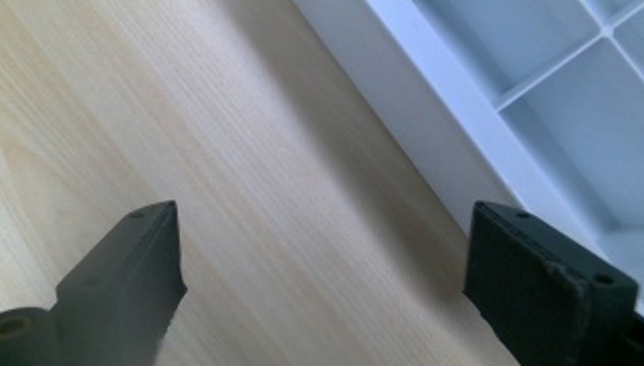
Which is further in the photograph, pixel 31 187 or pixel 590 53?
pixel 590 53

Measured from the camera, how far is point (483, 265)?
9.6 cm

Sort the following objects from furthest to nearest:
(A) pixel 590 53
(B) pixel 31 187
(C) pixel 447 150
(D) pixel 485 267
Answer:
(A) pixel 590 53 > (B) pixel 31 187 > (C) pixel 447 150 > (D) pixel 485 267

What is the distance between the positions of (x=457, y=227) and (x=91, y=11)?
0.186 m

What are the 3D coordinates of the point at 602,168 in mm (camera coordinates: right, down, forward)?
(121, -6, 201)

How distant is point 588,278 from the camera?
70mm

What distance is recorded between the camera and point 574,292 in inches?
2.73

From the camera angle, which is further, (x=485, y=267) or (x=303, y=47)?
(x=303, y=47)

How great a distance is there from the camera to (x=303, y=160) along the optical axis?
0.623ft

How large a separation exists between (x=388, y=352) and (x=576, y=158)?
0.118 meters

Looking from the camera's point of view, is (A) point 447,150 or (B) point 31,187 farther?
(B) point 31,187

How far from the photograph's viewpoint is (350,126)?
0.635 feet

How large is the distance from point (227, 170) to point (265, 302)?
0.058m

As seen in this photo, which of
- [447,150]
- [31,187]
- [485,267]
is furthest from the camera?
[31,187]

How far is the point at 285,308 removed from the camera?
182 millimetres

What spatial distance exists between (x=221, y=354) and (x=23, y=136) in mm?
127

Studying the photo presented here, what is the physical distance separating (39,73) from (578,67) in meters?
0.235

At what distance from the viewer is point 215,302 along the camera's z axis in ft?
0.590

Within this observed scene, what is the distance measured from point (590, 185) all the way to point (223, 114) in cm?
16.4

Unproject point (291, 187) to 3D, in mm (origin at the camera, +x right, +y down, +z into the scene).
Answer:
(-13, 2, 188)

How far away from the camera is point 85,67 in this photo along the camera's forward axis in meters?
0.186

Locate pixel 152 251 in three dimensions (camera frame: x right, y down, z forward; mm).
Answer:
(-32, 13, 80)

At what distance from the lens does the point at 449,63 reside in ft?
0.373
